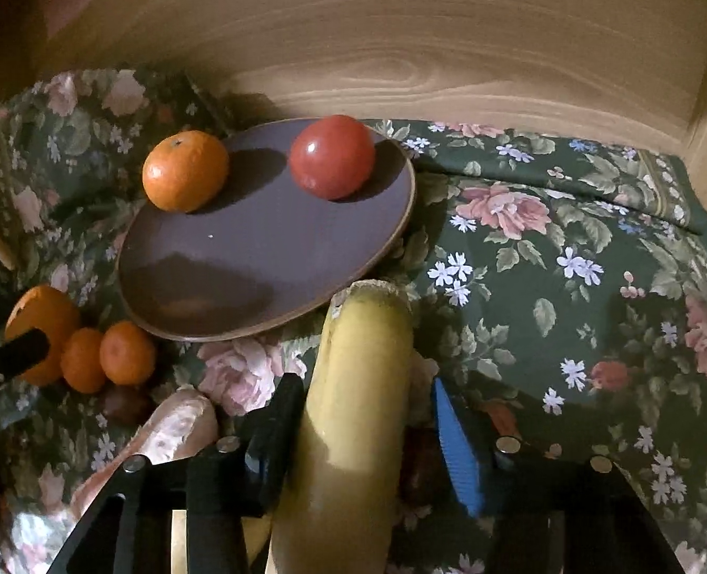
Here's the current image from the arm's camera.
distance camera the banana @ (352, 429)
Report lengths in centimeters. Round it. 9 centimeters.
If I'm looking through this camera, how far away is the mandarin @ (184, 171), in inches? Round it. 7 inches.
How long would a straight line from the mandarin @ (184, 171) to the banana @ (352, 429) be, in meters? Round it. 0.18 meters.
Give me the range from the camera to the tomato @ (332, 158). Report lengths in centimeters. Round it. 16 centimeters.
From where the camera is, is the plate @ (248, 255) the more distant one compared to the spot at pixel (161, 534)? Yes.
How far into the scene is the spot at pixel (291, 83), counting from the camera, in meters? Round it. 0.25 meters.
